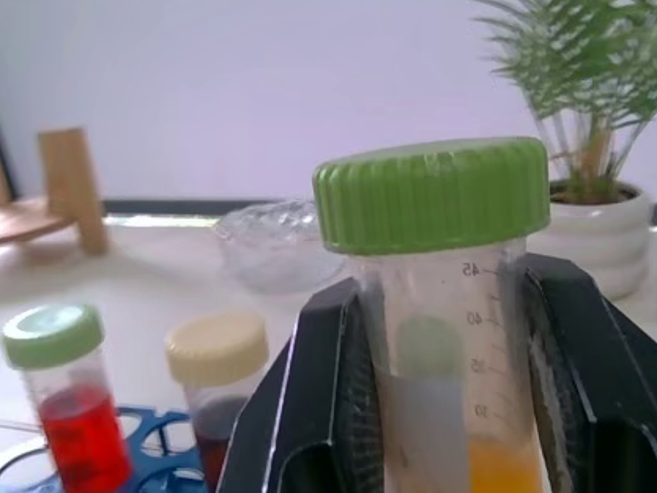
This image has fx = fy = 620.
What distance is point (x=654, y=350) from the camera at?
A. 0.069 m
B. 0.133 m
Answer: A
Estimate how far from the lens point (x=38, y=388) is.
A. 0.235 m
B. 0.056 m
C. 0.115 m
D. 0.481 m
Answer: A
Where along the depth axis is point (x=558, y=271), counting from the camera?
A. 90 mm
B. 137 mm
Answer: A
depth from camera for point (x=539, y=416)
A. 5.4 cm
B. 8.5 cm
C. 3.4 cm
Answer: B
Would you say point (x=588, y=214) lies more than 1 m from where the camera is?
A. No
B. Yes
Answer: A
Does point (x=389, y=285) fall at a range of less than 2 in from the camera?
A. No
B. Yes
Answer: A
